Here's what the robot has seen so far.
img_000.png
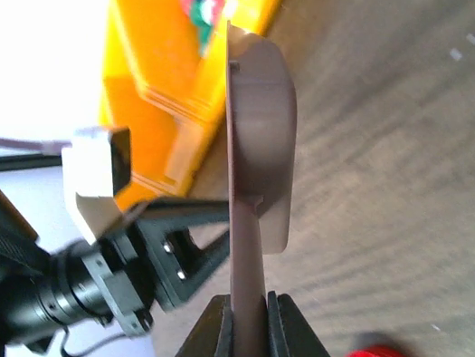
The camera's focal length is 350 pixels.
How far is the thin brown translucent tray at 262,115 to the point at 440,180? 10.8 centimetres
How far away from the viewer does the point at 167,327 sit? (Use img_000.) 62.5 centimetres
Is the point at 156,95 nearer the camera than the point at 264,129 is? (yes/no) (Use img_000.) No
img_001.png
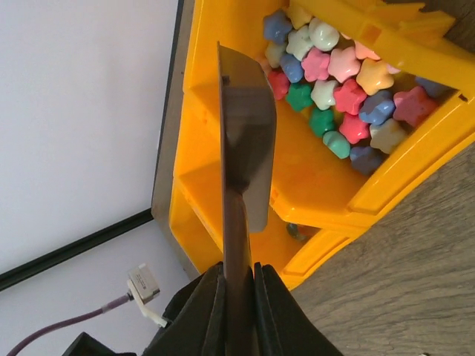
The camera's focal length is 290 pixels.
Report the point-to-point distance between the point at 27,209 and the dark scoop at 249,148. 57.3 centimetres
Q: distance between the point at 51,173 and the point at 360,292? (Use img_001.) 49.6 centimetres
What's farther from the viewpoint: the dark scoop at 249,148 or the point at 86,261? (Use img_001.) The point at 86,261
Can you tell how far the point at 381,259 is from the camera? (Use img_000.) 20.1 centimetres
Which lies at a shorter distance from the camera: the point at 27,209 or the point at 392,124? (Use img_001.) The point at 392,124
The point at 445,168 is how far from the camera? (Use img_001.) 18.2 centimetres
